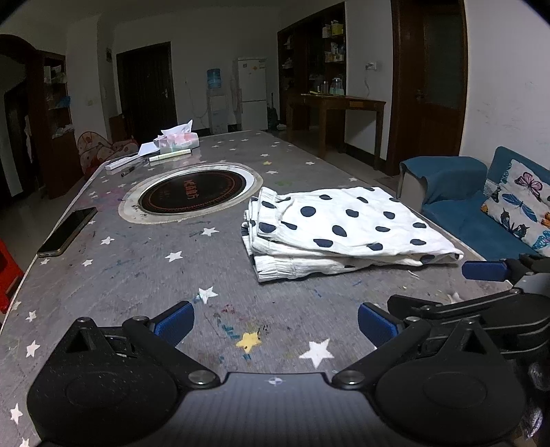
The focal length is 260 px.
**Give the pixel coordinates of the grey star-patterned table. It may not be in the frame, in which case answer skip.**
(137, 275)

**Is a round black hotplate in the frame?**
Yep

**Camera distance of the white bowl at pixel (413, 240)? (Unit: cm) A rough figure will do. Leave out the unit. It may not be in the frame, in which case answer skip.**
skip

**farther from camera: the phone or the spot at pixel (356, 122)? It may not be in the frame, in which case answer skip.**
spot at pixel (356, 122)

